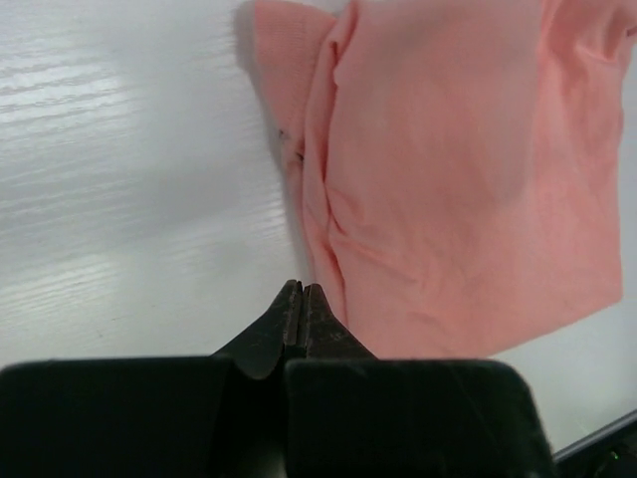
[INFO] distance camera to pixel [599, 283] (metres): 0.259
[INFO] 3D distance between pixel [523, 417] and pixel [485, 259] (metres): 0.201
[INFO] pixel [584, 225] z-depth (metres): 0.242
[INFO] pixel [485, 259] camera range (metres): 0.218
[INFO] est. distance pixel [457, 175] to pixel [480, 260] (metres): 0.053
